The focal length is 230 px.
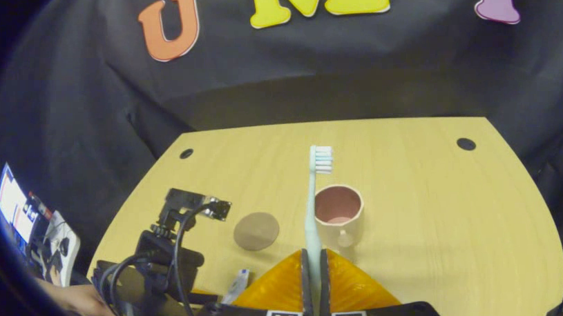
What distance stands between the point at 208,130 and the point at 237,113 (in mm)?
179

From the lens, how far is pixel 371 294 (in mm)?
81

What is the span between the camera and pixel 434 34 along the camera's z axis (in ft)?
1.105

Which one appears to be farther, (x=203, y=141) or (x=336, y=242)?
(x=203, y=141)

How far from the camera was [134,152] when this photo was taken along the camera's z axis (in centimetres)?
86.9

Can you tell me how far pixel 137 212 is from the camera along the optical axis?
0.549 meters

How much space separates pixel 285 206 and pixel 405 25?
20.67 inches

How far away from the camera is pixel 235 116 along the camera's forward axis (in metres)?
0.733

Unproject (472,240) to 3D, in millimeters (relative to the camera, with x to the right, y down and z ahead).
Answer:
(307, 160, 242)

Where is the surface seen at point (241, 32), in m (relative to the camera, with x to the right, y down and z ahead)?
(-0.126, -0.388, 0.515)

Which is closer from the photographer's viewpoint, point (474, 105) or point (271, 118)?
point (474, 105)

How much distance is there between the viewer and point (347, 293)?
8.5 cm

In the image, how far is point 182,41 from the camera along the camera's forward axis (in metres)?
0.580

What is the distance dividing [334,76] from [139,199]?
2.326ft

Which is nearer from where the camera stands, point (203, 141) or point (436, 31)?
point (436, 31)

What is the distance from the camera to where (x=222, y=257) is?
36.8cm

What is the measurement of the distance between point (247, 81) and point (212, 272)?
559 mm

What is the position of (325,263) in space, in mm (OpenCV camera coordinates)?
(24, 73, 118)

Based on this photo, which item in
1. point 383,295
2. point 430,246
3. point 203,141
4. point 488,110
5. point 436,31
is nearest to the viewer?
point 383,295

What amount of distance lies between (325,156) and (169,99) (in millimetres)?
796

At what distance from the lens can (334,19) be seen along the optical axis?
1.364 ft

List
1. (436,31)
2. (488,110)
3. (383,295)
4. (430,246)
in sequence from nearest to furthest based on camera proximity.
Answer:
(383,295) → (430,246) → (436,31) → (488,110)

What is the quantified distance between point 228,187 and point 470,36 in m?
0.721
